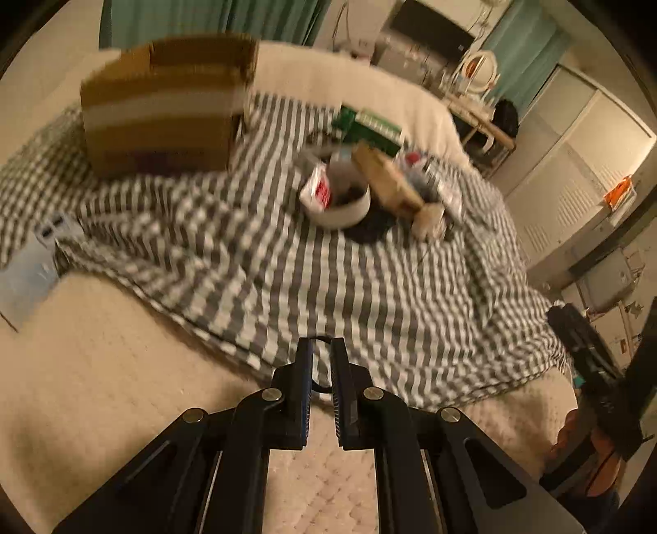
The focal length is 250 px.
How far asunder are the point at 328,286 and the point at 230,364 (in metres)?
0.140

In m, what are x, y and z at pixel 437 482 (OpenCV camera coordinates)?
(0.032, 0.054, 0.047)

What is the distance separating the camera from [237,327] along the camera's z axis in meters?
0.164

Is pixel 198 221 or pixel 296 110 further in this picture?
pixel 296 110

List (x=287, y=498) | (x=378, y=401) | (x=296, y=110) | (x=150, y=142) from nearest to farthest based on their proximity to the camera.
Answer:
1. (x=378, y=401)
2. (x=287, y=498)
3. (x=150, y=142)
4. (x=296, y=110)

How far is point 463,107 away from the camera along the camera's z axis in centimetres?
153.6

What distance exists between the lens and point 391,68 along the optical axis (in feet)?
4.673

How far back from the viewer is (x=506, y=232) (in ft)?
1.478

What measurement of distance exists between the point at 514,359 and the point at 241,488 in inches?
13.09

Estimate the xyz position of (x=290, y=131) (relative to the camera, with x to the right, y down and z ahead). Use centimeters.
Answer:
(-5.2, -27.2, 40.3)

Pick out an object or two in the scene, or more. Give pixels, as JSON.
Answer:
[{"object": "thin black ring", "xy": [318, 364]}]

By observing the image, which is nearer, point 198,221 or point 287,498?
point 287,498

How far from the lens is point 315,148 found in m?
0.386

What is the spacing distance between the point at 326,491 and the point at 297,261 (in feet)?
0.735

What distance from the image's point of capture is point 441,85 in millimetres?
1561

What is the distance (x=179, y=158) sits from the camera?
260mm

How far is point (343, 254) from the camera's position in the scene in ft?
1.002

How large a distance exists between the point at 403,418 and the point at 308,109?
57.6 centimetres
